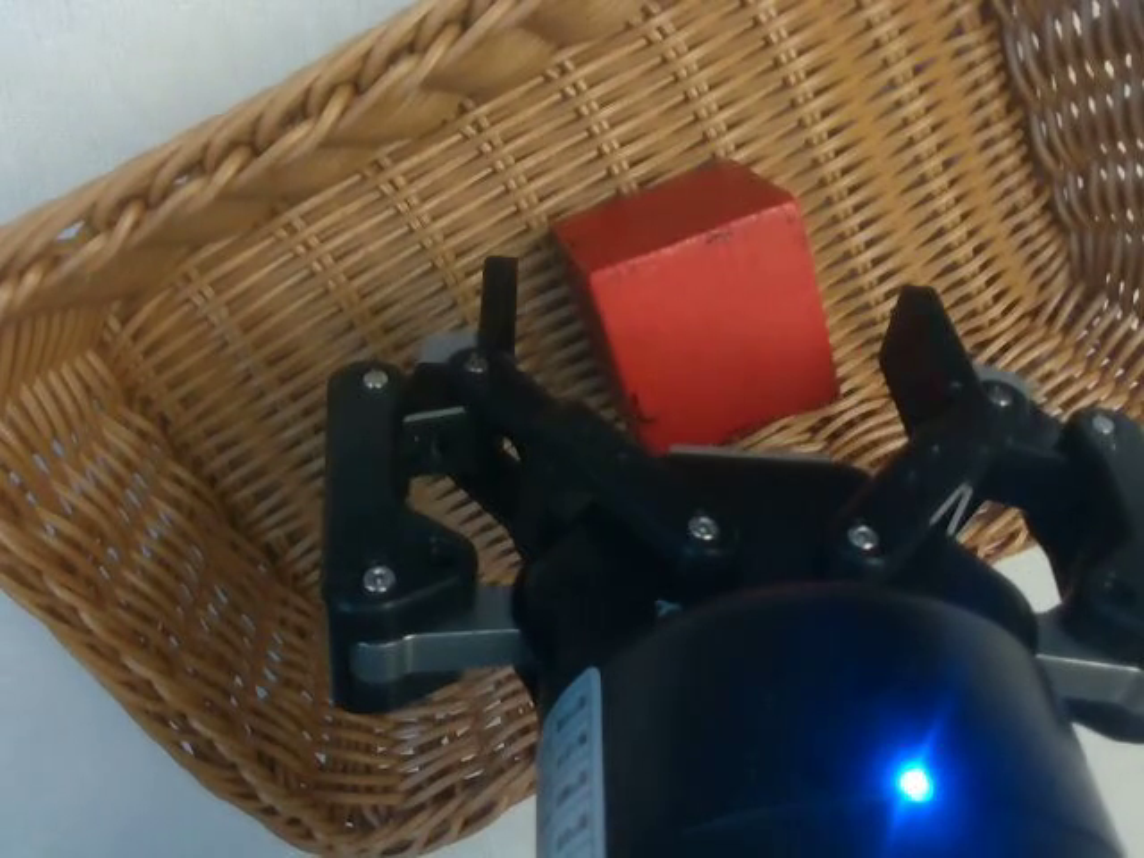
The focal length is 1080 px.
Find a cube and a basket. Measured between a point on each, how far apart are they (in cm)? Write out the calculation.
Cube: at (701, 297), depth: about 24.5 cm
Basket: at (235, 179), depth: about 22.2 cm
Difference across the image: about 10.0 cm
Depth difference = 24.5 - 22.2 = 2.3 cm
Distance = sqrt(difference across the image^2 + depth difference^2) = sqrt(10.0^2 + 2.3^2) = 10.3 cm
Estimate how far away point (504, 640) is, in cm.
14.9
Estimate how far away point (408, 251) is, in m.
0.285
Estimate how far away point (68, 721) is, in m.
0.334
